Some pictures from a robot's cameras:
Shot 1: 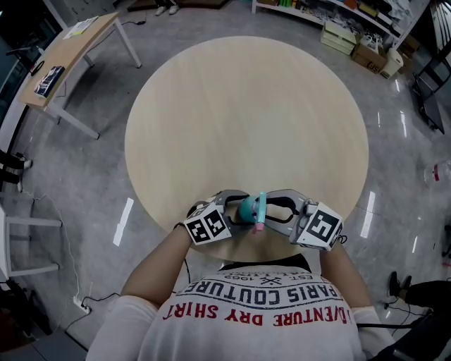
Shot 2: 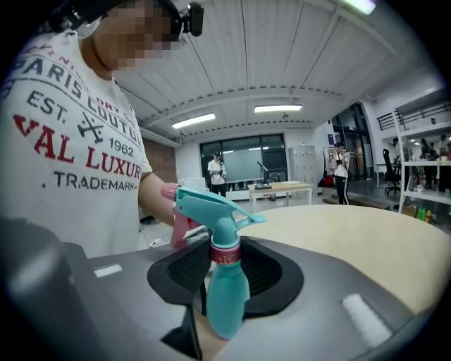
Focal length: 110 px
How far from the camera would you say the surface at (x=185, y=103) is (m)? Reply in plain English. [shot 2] The depth of the surface at (x=185, y=103) is 2.17 m.
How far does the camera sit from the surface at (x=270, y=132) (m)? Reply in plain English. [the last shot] Measured from the camera, the surface at (x=270, y=132) is 3.84 m away.
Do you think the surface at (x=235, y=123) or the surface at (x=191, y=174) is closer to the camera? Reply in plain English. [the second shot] In the depth comparison of the surface at (x=235, y=123) and the surface at (x=191, y=174), the closer one is the surface at (x=235, y=123).
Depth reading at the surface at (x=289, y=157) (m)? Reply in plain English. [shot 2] By my estimate, the surface at (x=289, y=157) is 3.64 m from the camera.
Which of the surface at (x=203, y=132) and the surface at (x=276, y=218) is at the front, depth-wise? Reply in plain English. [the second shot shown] Of the two, the surface at (x=203, y=132) and the surface at (x=276, y=218), the one nearest the camera is the surface at (x=276, y=218).
